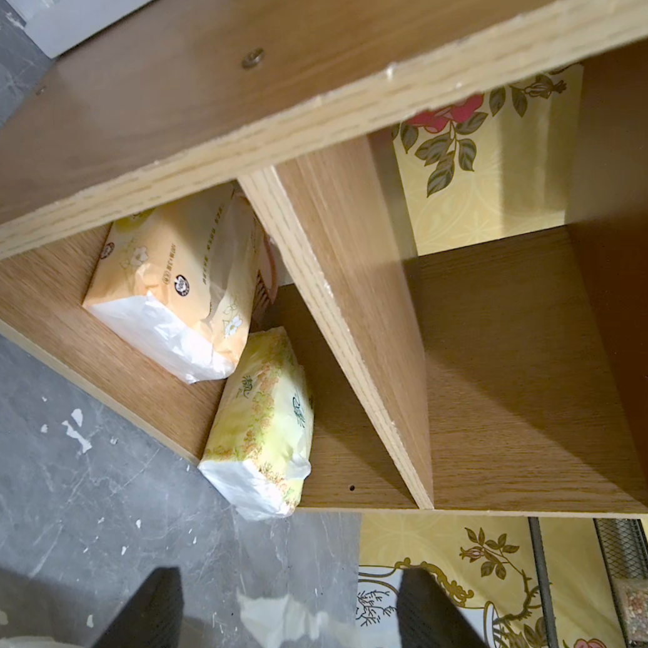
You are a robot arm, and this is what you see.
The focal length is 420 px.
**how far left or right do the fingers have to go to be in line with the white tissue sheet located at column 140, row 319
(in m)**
left by 0.078 metres

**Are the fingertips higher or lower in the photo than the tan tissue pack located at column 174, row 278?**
lower

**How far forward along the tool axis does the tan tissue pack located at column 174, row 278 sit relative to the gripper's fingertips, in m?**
about 0.160 metres

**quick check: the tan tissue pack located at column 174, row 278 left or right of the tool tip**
left

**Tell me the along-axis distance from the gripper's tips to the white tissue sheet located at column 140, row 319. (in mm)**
about 151 millimetres

